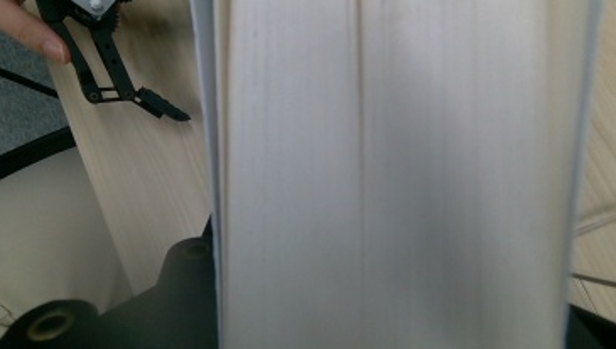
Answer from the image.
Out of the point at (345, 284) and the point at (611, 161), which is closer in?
the point at (345, 284)
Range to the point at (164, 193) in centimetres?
28.9 cm
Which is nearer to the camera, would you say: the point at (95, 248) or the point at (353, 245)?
the point at (353, 245)
